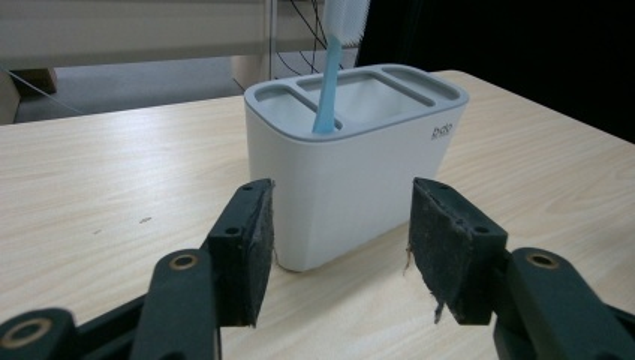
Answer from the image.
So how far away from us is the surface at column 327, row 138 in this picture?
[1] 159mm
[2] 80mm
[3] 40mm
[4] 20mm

1

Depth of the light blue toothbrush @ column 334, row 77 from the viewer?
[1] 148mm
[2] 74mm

1

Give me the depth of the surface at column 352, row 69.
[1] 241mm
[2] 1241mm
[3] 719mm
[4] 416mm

1

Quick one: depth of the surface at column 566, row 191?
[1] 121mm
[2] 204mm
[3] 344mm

3

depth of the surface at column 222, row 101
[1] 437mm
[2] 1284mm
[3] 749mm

1

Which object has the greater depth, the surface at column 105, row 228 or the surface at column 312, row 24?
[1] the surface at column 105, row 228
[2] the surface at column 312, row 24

2

